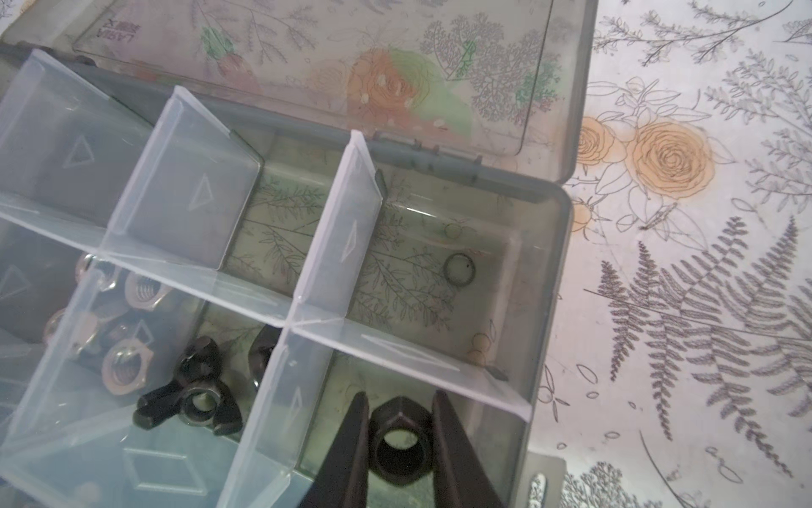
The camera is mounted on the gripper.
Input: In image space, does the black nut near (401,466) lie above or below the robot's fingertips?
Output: below
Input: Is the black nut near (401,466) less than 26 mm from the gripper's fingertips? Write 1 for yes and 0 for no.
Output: 1
